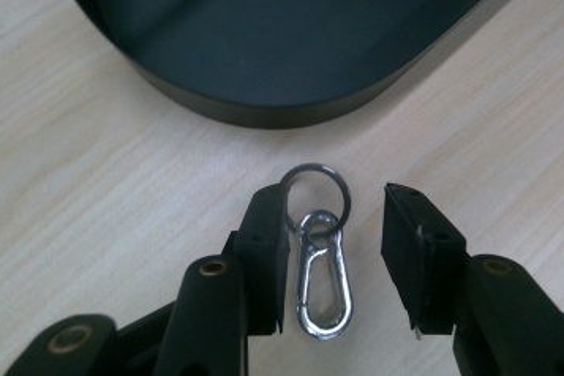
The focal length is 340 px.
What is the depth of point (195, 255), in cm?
13.5
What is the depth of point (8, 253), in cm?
12.9
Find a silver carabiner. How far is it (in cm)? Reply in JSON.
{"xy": [318, 245], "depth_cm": 13.8}
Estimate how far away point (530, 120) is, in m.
0.153
